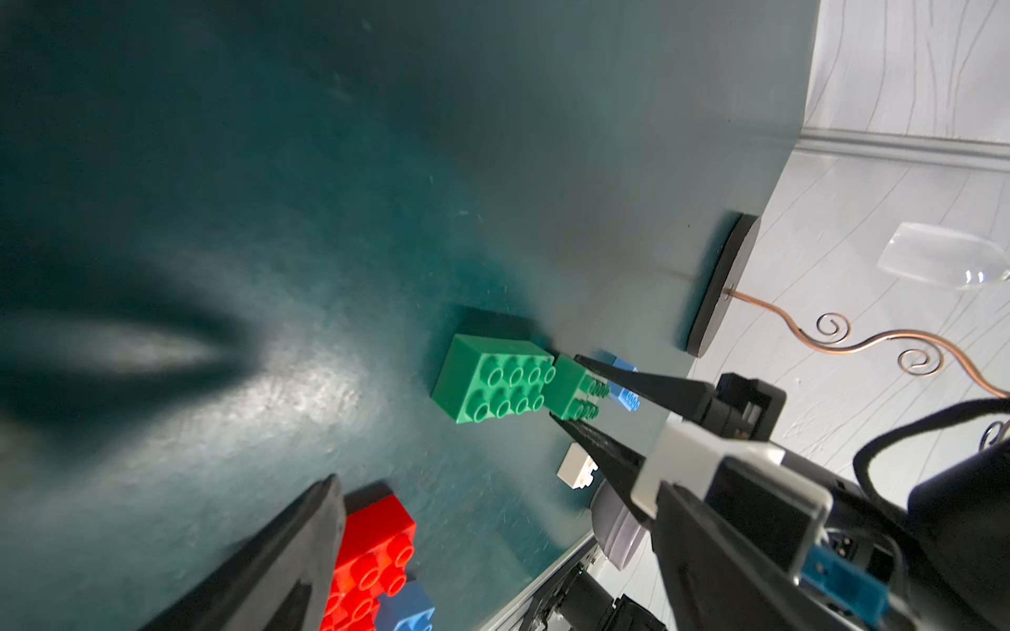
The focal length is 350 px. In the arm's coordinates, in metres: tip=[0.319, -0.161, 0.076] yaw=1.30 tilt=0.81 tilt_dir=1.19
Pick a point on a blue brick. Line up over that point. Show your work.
Blue brick: at (405, 612)
Where the gripper would land: (376, 383)
Error right in the image ≈ -0.018 m (as if seen from straight overhead; perspective puts the point's pixel right of the landing spot)
Error up in the image ≈ -0.131 m
Image right, in the arm's axes = (cos(yaw), sin(yaw)) = (cos(1.30), sin(1.30)) = (0.267, 0.964)
Image up, in the arm's axes = (-sin(yaw), cos(yaw)) = (-0.964, 0.267)
Move = error right × image right + error up × image up = -0.018 × (0.267, 0.964) + (-0.131) × (-0.964, 0.267) = (0.121, -0.052) m
Goal = tip + move = (0.319, -0.161) + (0.121, -0.052) = (0.440, -0.213) m
Distance to move = √(0.121² + (-0.052)²) = 0.132 m
Lined up to begin with (within 0.02 m)? 0.132 ≥ 0.02, so no
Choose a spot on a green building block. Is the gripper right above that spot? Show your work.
Green building block: at (573, 382)
Where the gripper would land: (376, 383)
Error right in the image ≈ 0.096 m
Error up in the image ≈ -0.046 m
Image right, in the arm's axes = (cos(yaw), sin(yaw)) = (cos(1.30), sin(1.30)) = (0.267, 0.964)
Image up, in the arm's axes = (-sin(yaw), cos(yaw)) = (-0.964, 0.267)
Move = error right × image right + error up × image up = 0.096 × (0.267, 0.964) + (-0.046) × (-0.964, 0.267) = (0.070, 0.080) m
Goal = tip + move = (0.319, -0.161) + (0.070, 0.080) = (0.389, -0.081) m
Distance to move = √(0.070² + 0.080²) = 0.106 m
Lined up (within 0.02 m)? 0.106 ≥ 0.02, so no
